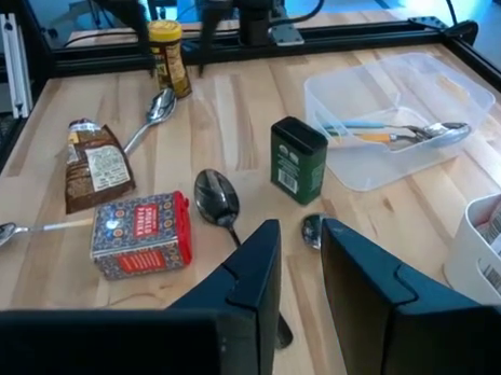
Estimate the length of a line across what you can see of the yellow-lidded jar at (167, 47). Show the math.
True size: about 10.0 cm
Edge pixels: (163, 20), (175, 93)
Apparent size = sqrt((175 - 163)^2 + (93 - 20)^2) = 74 px
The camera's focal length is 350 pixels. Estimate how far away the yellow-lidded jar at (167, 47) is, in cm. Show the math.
Depth = focal length * true size / apparent size = 350 * 10.0 / 74 = 47.3 cm
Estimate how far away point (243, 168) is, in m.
0.437
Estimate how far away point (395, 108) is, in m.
0.528
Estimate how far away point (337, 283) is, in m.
0.088
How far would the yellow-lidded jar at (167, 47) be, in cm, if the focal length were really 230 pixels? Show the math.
Depth = focal length * true size / apparent size = 230 * 10.0 / 74 = 31.1 cm
